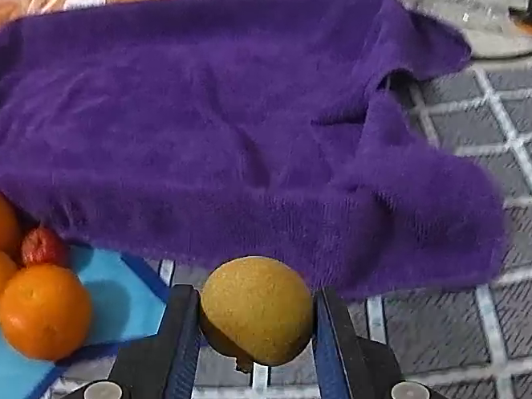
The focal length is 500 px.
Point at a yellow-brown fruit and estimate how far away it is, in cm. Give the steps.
Position in the image: (257, 309)
Opposite edges: (254, 256), (260, 365)
Apparent size = √((260 − 254)² + (365 − 256)²) = 109 px
Real size ≈ 2.5 cm
Distance from the camera = focal length × real size / apparent size = 500 × 2.5 / 109 = 11.5 cm
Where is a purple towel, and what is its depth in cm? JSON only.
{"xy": [199, 127], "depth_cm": 27.2}
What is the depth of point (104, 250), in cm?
22.0
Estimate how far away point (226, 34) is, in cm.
34.9
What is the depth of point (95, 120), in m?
0.298
